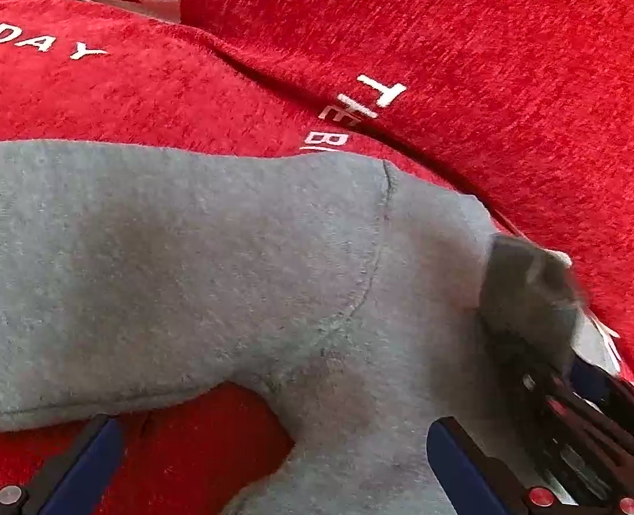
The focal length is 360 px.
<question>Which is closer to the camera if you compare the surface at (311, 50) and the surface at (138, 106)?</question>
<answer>The surface at (138, 106)</answer>
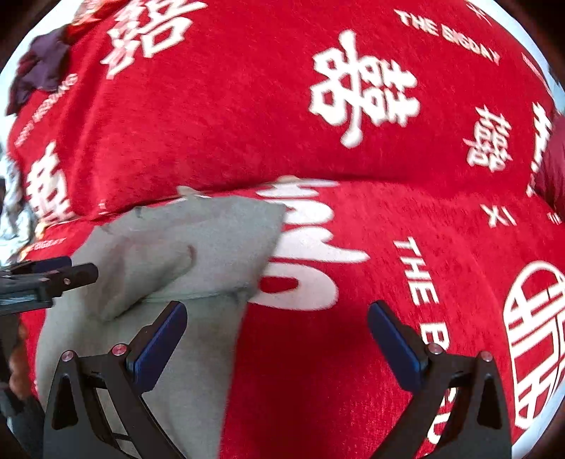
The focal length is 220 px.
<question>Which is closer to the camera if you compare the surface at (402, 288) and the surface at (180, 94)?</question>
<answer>The surface at (402, 288)</answer>
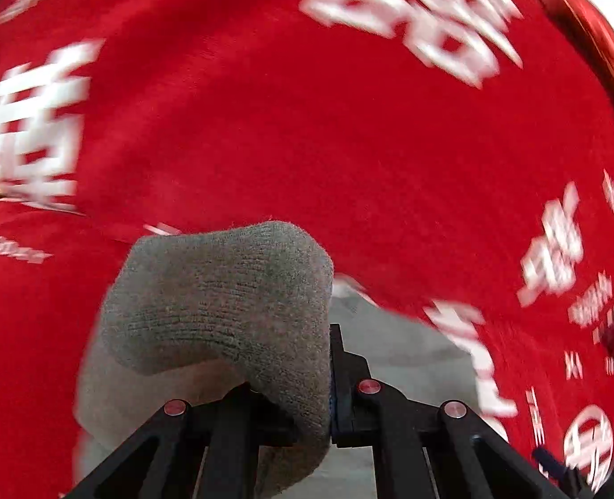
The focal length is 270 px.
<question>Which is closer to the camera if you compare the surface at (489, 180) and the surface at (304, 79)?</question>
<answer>The surface at (304, 79)</answer>
